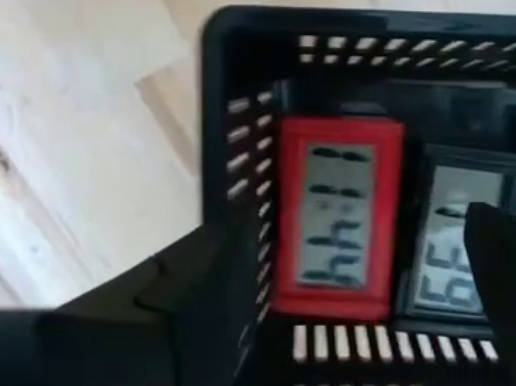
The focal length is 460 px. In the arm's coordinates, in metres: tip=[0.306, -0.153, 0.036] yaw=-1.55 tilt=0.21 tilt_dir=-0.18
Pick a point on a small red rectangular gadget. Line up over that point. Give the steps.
Small red rectangular gadget: pixel (338, 218)
Spot straight below the gripper: (351, 190)
Offset right in the image ~ -0.004 m
Offset up in the image ~ -0.009 m
Image right, in the arm's axes = (cos(yaw), sin(yaw)) = (cos(-1.55), sin(-1.55)) = (0.021, -1.000)
Image up, in the arm's axes = (-sin(yaw), cos(yaw)) = (1.000, 0.021)
Move = offset right * image right + offset up * image up = -0.004 * (0.021, -1.000) + (-0.009) * (1.000, 0.021) = (-0.009, 0.004) m
Target = tip + move = (0.306, -0.153) + (-0.009, 0.004) = (0.297, -0.149) m
Length of the move = sqrt((-0.009)**2 + 0.004**2) = 0.010 m
Lined up already (within 0.02 m)? 0.010 < 0.02, so yes
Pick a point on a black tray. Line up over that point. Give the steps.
Black tray: pixel (433, 28)
Spot straight below the gripper: (351, 190)
Offset right in the image ~ 0.012 m
Offset up in the image ~ 0.044 m
Image right, in the arm's axes = (cos(yaw), sin(yaw)) = (cos(-1.55), sin(-1.55)) = (0.021, -1.000)
Image up, in the arm's axes = (-sin(yaw), cos(yaw)) = (1.000, 0.021)
Move = offset right * image right + offset up * image up = 0.012 * (0.021, -1.000) + 0.044 * (1.000, 0.021) = (0.044, -0.011) m
Target = tip + move = (0.306, -0.153) + (0.044, -0.011) = (0.350, -0.164) m
Length of the move = sqrt(0.044**2 + (-0.011)**2) = 0.045 m
Lined up already (within 0.02 m)? 0.045 >= 0.02, so no
